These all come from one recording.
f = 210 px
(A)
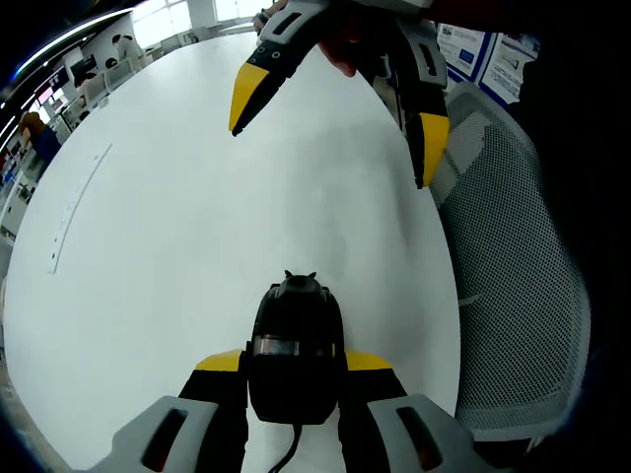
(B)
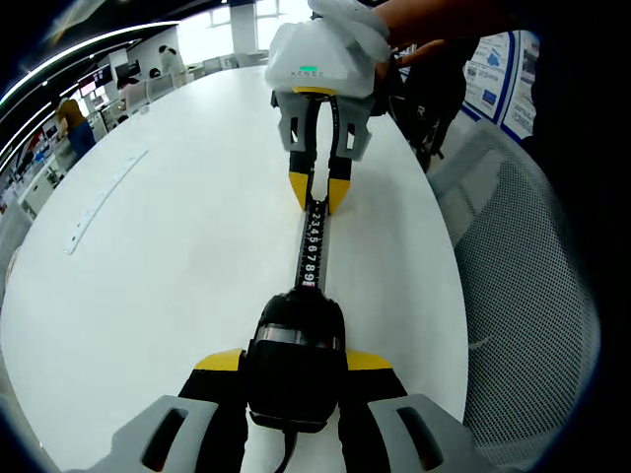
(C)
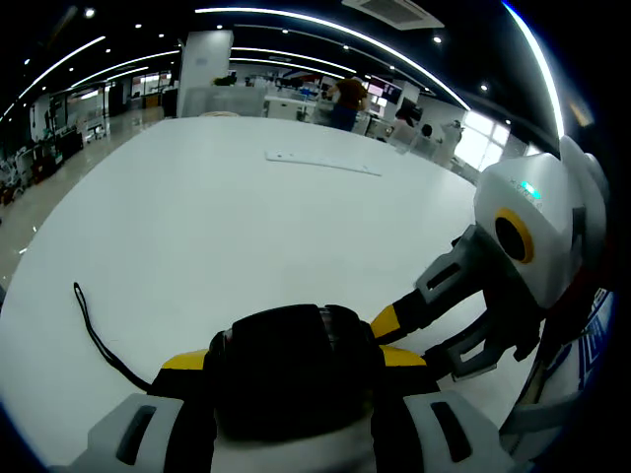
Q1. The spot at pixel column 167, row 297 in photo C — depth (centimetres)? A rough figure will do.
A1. around 15 cm

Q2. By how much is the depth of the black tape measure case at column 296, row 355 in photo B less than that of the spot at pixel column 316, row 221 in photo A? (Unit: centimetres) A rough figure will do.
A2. 13 cm

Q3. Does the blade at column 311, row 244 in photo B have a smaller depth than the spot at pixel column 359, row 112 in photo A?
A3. yes

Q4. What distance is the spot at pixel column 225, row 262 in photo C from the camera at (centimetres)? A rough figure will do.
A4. around 19 cm

